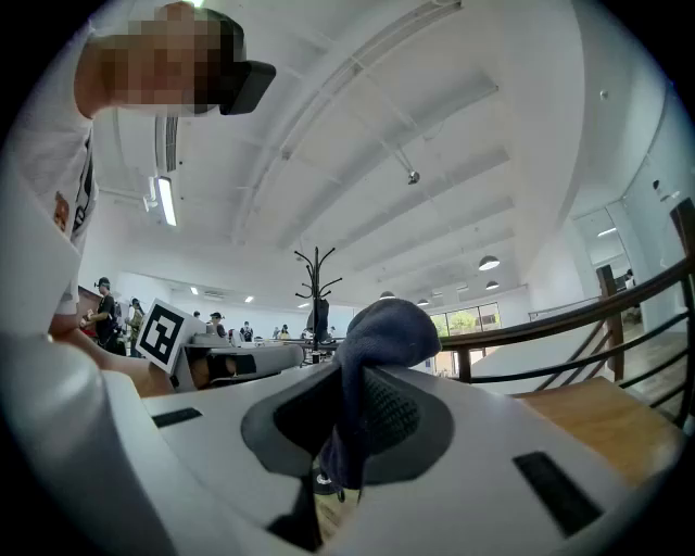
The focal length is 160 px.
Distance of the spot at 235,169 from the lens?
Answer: 2.6 m from the camera.
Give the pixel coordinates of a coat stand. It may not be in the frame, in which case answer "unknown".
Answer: 316,285
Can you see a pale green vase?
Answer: nope
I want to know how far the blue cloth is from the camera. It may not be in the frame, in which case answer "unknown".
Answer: Depth: 0.1 m.
